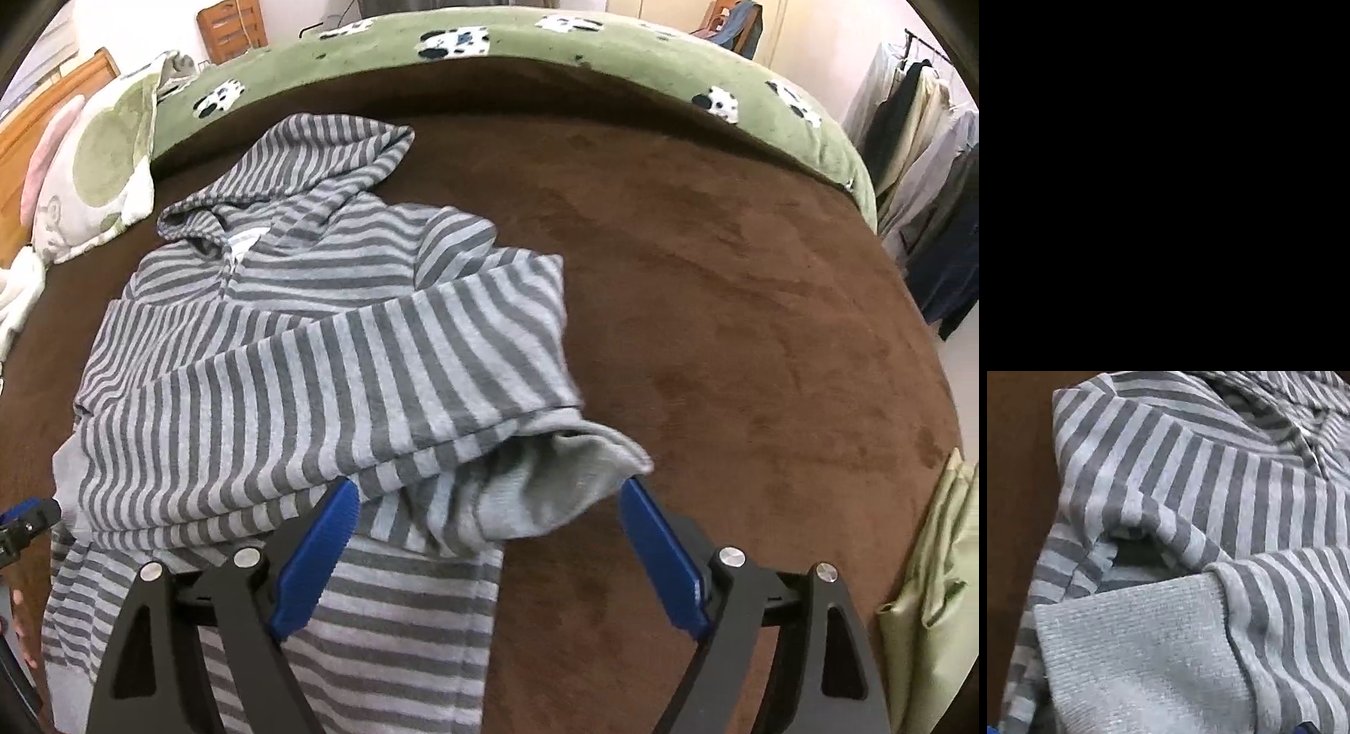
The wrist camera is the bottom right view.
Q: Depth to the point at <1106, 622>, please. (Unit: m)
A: 0.137 m
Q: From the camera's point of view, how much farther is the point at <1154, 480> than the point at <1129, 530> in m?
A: 0.048 m
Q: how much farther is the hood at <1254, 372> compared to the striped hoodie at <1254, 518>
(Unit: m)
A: 0.126 m
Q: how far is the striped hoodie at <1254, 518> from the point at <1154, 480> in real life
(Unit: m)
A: 0.068 m
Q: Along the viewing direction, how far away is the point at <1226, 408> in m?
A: 0.299 m
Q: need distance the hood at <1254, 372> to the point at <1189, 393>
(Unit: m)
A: 0.128 m
